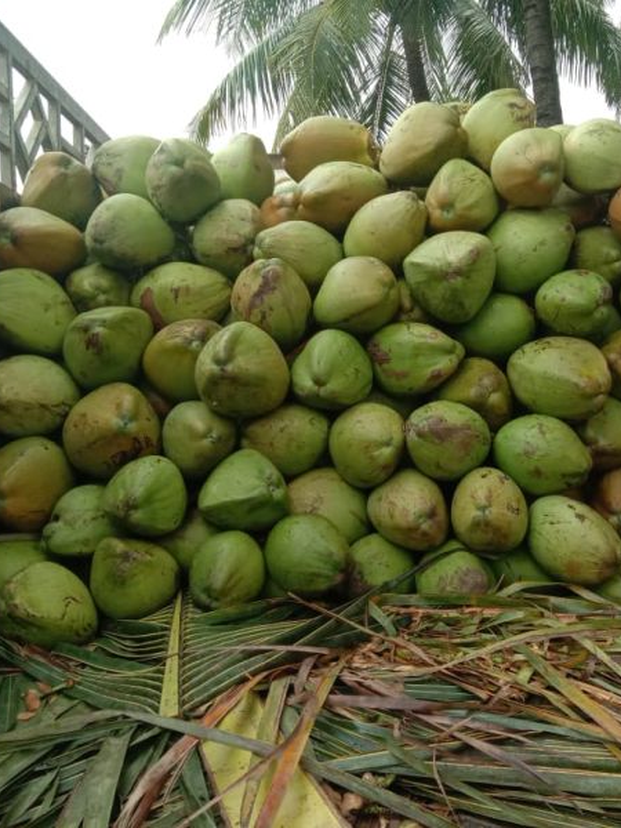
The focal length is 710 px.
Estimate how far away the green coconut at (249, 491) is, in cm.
236.9
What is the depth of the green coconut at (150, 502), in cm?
234.0
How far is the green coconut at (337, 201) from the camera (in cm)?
273.6
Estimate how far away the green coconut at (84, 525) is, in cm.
240.6
